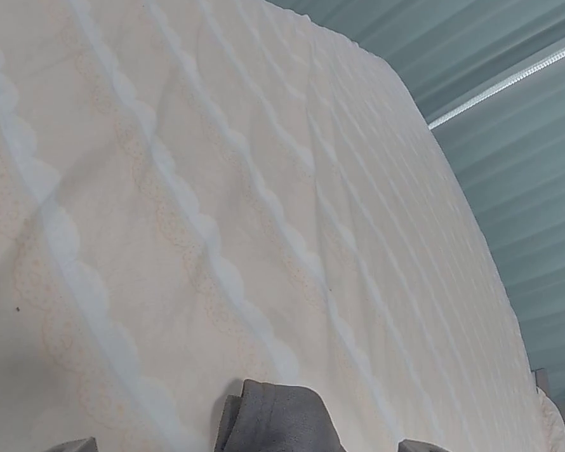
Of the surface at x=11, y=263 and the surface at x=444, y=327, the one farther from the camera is the surface at x=444, y=327.
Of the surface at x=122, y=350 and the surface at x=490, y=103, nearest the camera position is the surface at x=122, y=350.
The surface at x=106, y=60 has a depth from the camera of 0.193 metres.
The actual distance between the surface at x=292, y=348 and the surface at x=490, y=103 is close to 1.490 metres.
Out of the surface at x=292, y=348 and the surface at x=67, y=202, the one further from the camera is the surface at x=292, y=348.
